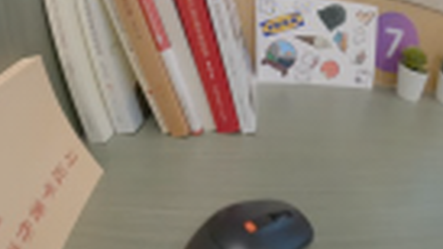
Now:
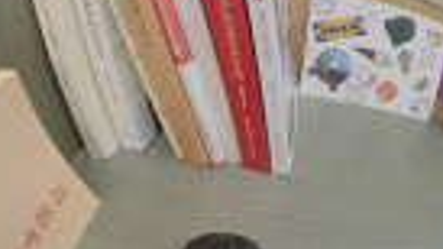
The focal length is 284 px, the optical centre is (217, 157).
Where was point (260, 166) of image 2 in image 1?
[230, 128]
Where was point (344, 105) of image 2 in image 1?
[295, 85]
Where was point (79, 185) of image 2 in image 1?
[86, 155]
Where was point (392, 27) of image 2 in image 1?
[326, 15]
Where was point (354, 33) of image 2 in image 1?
[294, 26]
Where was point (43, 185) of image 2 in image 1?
[59, 148]
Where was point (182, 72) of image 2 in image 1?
[164, 57]
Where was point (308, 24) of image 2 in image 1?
[256, 24]
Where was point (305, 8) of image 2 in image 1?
[252, 11]
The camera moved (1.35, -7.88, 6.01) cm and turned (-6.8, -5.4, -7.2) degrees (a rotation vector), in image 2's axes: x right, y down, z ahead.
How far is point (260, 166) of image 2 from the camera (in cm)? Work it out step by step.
Match in image 1: (230, 128)
Lens distortion: small
Without the rotation = (230, 128) rotated by (6.8, 5.4, 7.2) degrees = (263, 97)
Disparity in y = 97 - 166 = -69 px
Pixels from centre = 97 - 157 = -60 px
Depth = (focal length * move down - pixels from centre * move ahead) / disparity = (284 * (-7.88) - (-60) * 6.01) / (-69) = (-2237.92 - (-360.6)) / (-69) = -1877.32 / (-69) = 27.2 cm
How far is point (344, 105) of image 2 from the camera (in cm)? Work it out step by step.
Match in image 1: (295, 85)
Lens distortion: too large to triangulate
Depth by eye ≈ 36.0 cm
